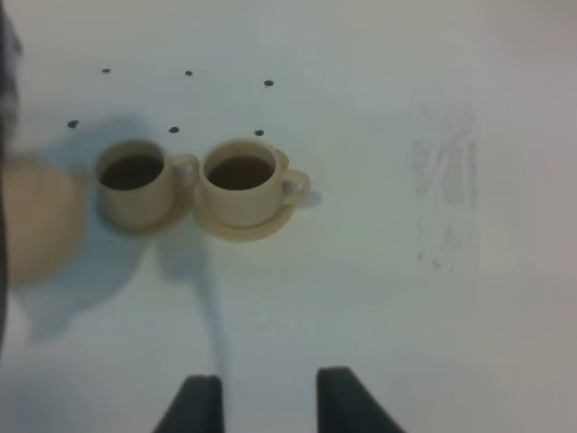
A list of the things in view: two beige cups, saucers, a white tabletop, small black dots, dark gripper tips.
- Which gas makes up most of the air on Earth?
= Nitrogen
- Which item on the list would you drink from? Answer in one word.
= Cups
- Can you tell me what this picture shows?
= Two beige cups on saucers sit side by side on a white surface marked with small black dots, with dark gripper tips at the bottom edge.
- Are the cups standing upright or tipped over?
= Standing upright
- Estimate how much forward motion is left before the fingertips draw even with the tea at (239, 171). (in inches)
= 12.1
